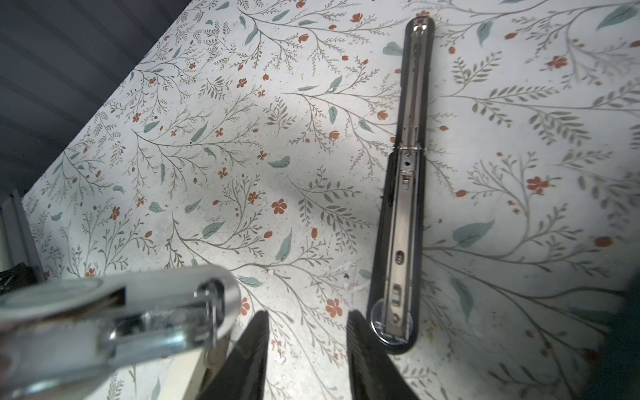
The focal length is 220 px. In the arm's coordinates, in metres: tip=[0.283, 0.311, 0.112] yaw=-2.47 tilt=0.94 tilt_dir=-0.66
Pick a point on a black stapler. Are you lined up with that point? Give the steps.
Black stapler: pixel (405, 207)
Where the gripper would land if lowered vertically: (344, 313)
Gap right in the image ≈ 0.056 m
Gap up in the image ≈ 0.069 m
Image right, in the arm's axes = (cos(yaw), sin(yaw)) = (cos(-2.47), sin(-2.47)) = (-0.783, -0.622)
Image up, in the arm's axes = (-sin(yaw), cos(yaw)) = (0.622, -0.783)
Move = gap right * image right + gap up * image up = 0.056 * (-0.783, -0.622) + 0.069 * (0.622, -0.783) = (-0.001, -0.089) m
Target = tip + move = (0.283, 0.311) + (-0.001, -0.089) = (0.282, 0.222) m
Distance to move = sqrt((-0.001)^2 + (-0.089)^2) = 0.089 m
Lined up (within 0.02 m)? 0.089 >= 0.02, so no
